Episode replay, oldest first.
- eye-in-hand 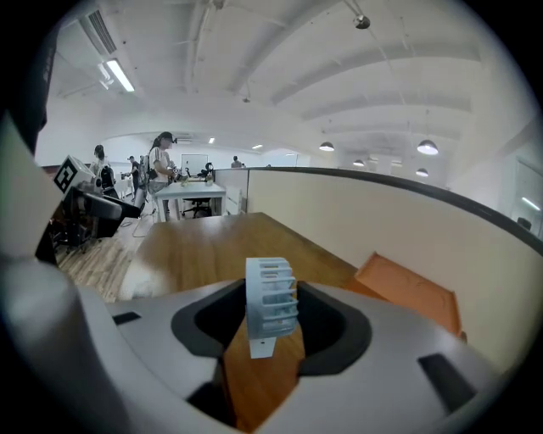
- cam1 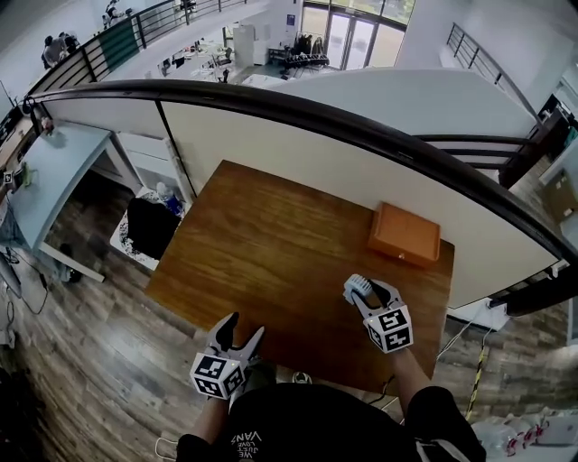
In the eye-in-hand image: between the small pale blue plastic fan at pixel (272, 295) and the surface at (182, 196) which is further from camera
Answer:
The surface at (182, 196).
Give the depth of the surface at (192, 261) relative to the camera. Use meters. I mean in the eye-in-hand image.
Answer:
Around 0.305 meters.
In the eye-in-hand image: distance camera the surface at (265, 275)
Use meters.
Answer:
Around 0.096 meters.
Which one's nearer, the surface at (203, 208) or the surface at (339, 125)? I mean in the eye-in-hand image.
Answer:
The surface at (203, 208).
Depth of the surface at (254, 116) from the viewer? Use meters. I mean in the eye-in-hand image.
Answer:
Around 3.713 meters.
